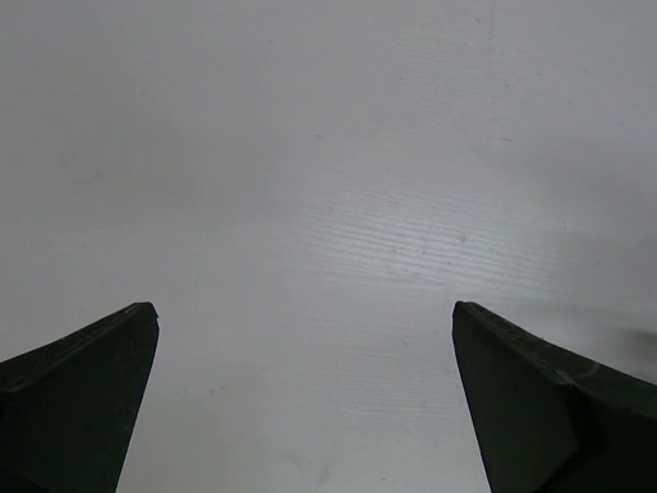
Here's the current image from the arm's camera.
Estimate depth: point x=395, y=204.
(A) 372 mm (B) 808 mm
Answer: A
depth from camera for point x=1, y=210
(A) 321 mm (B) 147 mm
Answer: A
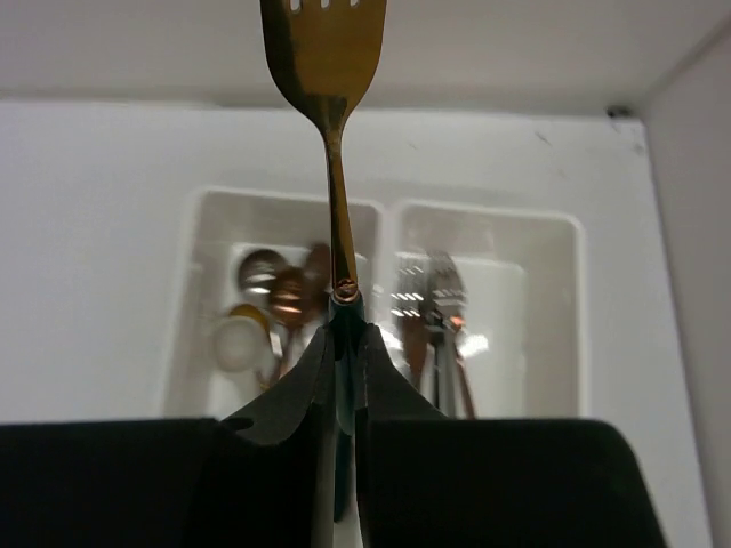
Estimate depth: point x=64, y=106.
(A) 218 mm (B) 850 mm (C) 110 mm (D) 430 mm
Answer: D
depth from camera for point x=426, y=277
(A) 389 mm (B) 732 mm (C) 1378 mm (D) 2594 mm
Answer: A
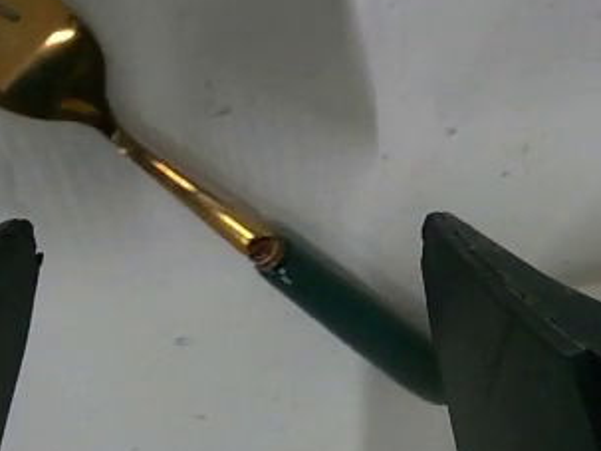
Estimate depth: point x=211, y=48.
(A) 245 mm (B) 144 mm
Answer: B
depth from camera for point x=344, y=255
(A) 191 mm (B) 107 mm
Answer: A
